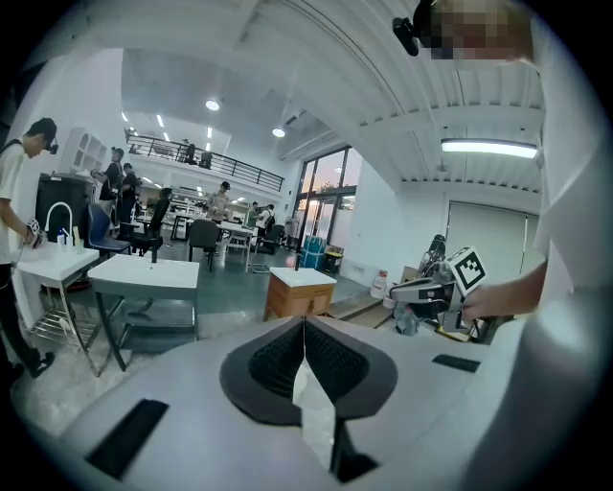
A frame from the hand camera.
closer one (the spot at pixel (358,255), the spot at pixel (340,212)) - The spot at pixel (358,255)
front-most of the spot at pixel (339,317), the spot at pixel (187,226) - The spot at pixel (339,317)
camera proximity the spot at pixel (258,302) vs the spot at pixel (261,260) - The spot at pixel (258,302)
